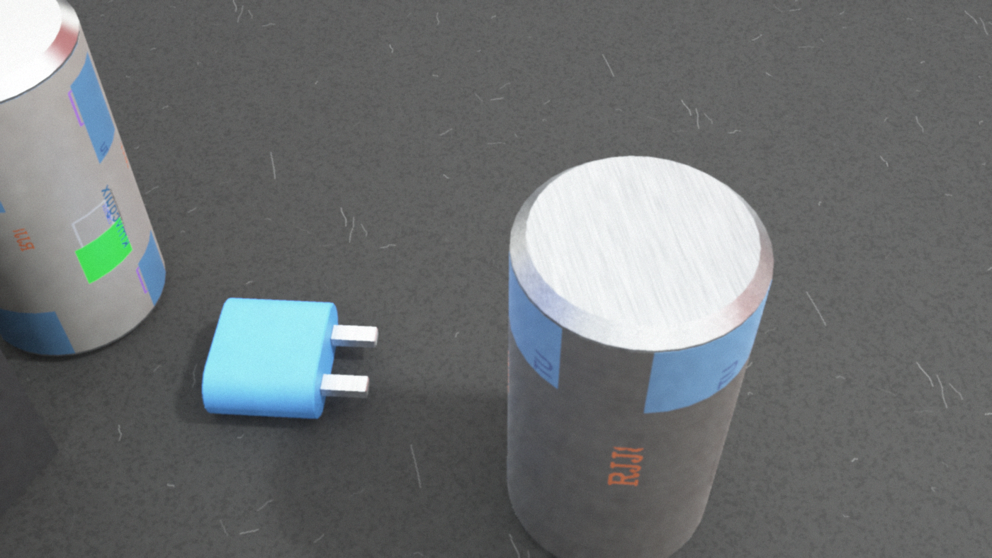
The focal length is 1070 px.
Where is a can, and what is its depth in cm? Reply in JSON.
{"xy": [627, 351], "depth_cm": 24.8}
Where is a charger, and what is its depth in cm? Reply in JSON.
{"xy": [279, 359], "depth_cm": 36.6}
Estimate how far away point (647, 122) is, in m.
0.479
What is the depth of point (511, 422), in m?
0.314
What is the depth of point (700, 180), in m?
0.279
